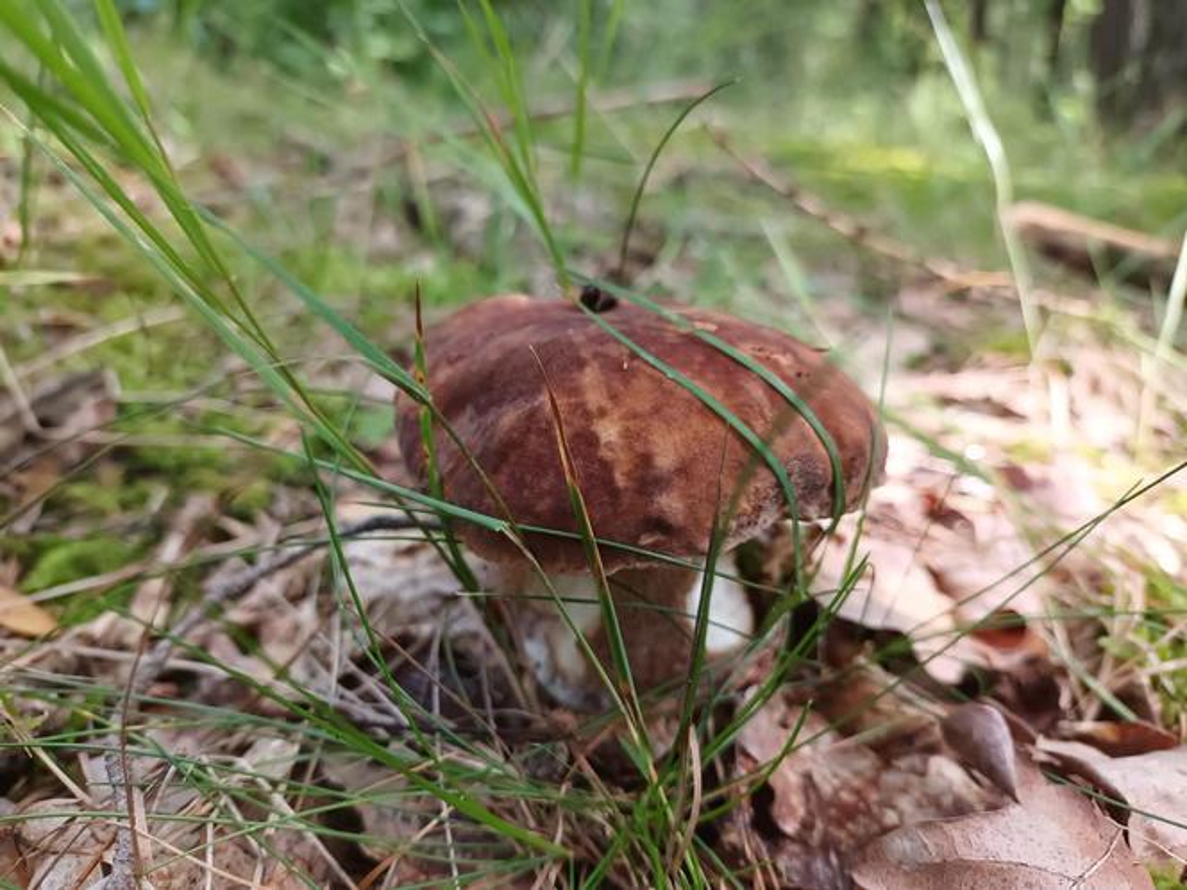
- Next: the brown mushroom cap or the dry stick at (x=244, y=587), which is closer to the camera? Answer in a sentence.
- In the depth comparison of the brown mushroom cap and the dry stick at (x=244, y=587), the closer one is the brown mushroom cap.
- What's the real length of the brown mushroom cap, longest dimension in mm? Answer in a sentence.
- A ruler laid along the brown mushroom cap would read about 87 mm.
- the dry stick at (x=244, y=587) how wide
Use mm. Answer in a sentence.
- The breadth of the dry stick at (x=244, y=587) is about 5 mm.
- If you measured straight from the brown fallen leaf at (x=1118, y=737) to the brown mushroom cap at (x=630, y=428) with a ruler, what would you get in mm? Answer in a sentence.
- The brown mushroom cap at (x=630, y=428) lies at a distance from the brown fallen leaf at (x=1118, y=737) of about 119 mm.
